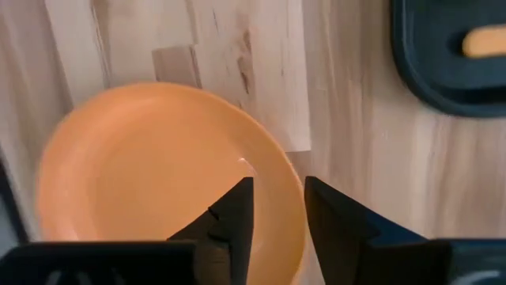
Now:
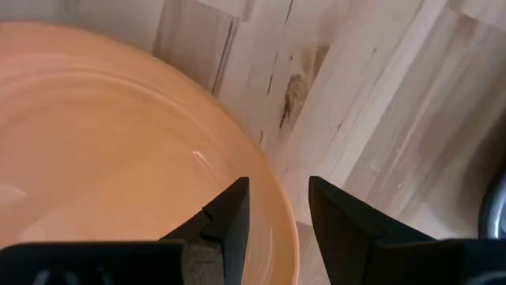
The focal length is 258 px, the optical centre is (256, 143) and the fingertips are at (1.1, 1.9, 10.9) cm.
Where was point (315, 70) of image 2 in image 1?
[249, 48]
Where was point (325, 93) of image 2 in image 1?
[262, 58]
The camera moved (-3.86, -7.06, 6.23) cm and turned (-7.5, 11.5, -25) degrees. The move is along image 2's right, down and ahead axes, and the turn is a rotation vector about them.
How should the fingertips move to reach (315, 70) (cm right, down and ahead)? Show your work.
In image 1: (249, 48)
Lens distortion: small
With the camera's turn undone = (249, 48) rotated by (7.5, -11.5, 25) degrees = (248, 2)
Parallax in y = 2 - 70 = -68 px
Pixels from centre = 2 - 143 = -141 px
Depth = (focal length × move down - pixels from centre × move ahead) / parallax = (258 × (-7.06) - (-141) × 6.23) / (-68) = (-1821.48 - (-878.43)) / (-68) = -943.05 / (-68) = 13.9 cm
Right of the camera = (x - centre x) × depth / focal length = (315 - 256) × 13.9 / 258 = 3.2 cm
Down from the camera = (y - centre y) × depth / focal length = (70 - 143) × 13.9 / 258 = -3.9 cm
From the fingertips = (right, down, depth) - fingertips = (3.2, -3.9, 13.9) - (1.1, 1.9, 10.9) = (2.1, -5.8, 3.0) cm
Between the fingers? no
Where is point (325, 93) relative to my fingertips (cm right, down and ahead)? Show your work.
In image 1: (262, 58)
Lens distortion: small
With the camera's turn undone = (262, 58) rotated by (7.5, -11.5, 25) degrees = (256, 19)
Parallax in y = 19 - 93 = -74 px
Pixels from centre = 19 - 143 = -124 px
Depth = (focal length × move down - pixels from centre × move ahead) / parallax = (258 × (-7.06) - (-124) × 6.23) / (-74) = (-1821.48 - (-772.52)) / (-74) = -1048.96 / (-74) = 14.2 cm
Right of the camera = (x - centre x) × depth / focal length = (325 - 256) × 14.2 / 258 = 3.8 cm
Down from the camera = (y - centre y) × depth / focal length = (93 - 143) × 14.2 / 258 = -2.8 cm
From the fingertips = (right, down, depth) - fingertips = (3.8, -2.8, 14.2) - (1.1, 1.9, 10.9) = (2.7, -4.7, 3.3) cm
Between the fingers? no
